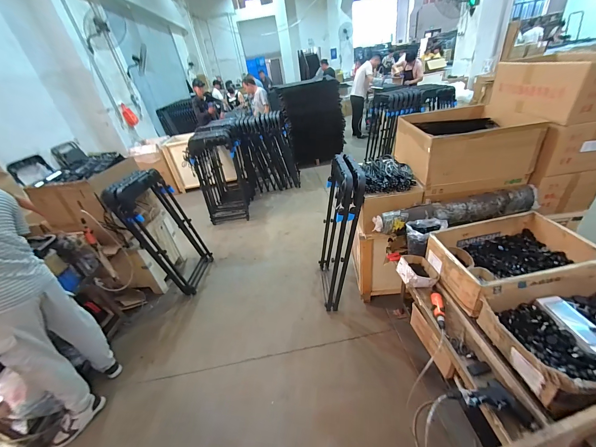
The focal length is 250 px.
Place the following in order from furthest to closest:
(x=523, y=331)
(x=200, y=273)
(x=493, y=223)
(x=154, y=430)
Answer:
(x=200, y=273) → (x=154, y=430) → (x=493, y=223) → (x=523, y=331)

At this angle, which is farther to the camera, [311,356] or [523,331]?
[311,356]

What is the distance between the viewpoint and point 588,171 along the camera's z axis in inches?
52.98

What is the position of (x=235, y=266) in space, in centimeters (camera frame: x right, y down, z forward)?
(-62.8, 43.7, 256.5)

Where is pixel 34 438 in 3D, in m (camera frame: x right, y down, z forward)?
(-1.457, 1.190, 1.403)

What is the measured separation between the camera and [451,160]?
1.319 m

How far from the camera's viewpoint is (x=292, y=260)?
255.4 centimetres

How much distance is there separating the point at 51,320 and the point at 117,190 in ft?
2.852

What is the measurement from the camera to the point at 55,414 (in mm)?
1501

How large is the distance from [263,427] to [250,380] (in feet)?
0.851

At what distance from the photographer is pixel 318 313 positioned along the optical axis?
75.87 inches

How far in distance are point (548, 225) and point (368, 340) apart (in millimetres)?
1142

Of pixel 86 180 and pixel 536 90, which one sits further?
pixel 86 180

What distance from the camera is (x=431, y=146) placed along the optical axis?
129.7 cm

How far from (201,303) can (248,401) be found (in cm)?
97.8

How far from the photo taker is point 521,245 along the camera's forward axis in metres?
1.188

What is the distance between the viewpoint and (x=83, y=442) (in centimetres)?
142.3

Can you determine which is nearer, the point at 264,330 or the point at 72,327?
the point at 72,327

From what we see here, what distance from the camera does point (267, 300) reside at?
2279 millimetres

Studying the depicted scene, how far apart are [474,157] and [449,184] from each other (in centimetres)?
17.3

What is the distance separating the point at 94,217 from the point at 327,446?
204.3cm

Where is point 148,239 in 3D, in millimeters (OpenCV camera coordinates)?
(-1193, 128, 2019)

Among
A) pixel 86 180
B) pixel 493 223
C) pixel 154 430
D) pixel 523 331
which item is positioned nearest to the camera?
pixel 523 331
